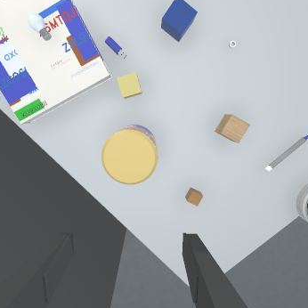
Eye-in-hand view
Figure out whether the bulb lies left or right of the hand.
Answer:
Left.
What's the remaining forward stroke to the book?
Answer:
0.257 m.
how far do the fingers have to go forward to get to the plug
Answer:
0.272 m.
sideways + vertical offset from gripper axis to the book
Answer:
Left 0.183 m, up 0.154 m.
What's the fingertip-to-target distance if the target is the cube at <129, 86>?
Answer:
0.273 m.
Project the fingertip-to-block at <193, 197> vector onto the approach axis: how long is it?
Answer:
0.260 m.
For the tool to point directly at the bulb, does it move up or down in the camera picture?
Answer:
Up.
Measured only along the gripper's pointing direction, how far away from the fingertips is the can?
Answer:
0.173 m.
